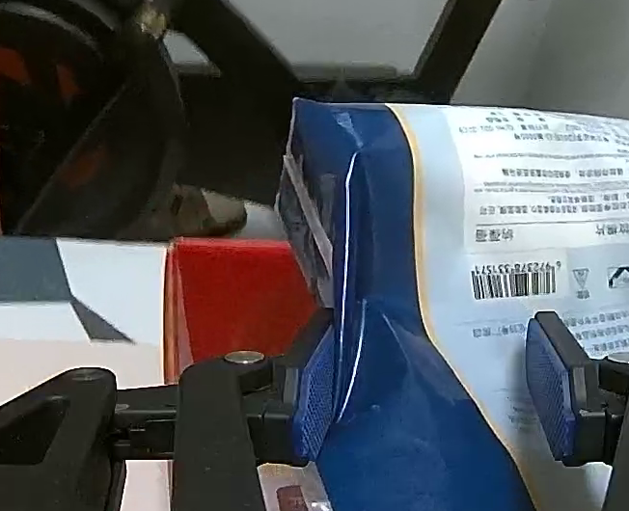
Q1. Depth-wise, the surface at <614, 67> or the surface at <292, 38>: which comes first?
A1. Between the surface at <292, 38> and the surface at <614, 67>, the nearer to the camera turns out to be the surface at <614, 67>.

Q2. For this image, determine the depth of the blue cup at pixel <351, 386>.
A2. I don't see a blue cup.

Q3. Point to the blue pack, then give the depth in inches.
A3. <448, 326>, 5.8 in

